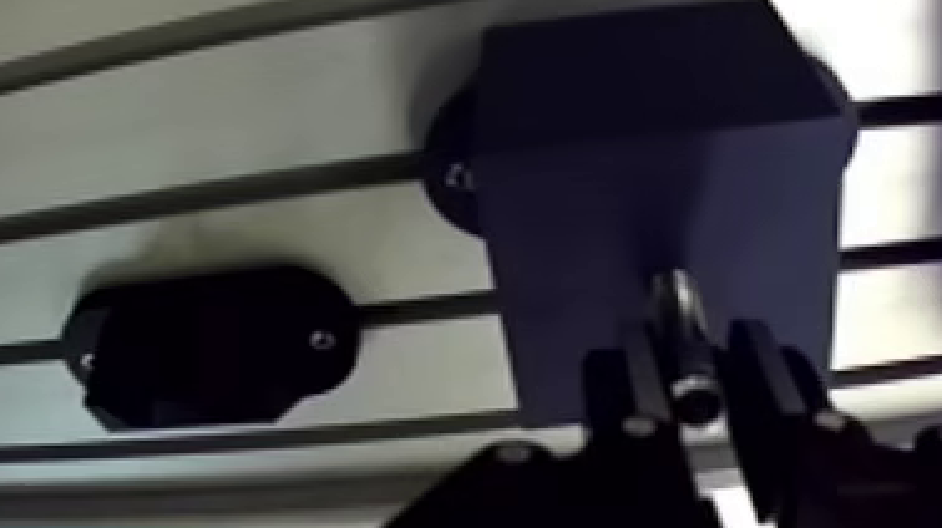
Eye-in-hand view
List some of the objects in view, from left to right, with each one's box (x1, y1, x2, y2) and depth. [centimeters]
1. black plastic part: [60, 266, 361, 431], 28.2 cm
2. black plastic part: [421, 77, 481, 237], 25.5 cm

